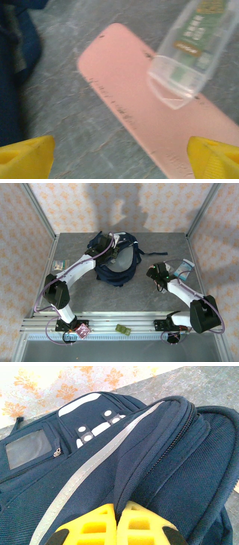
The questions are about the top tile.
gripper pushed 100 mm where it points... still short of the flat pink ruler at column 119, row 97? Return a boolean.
false
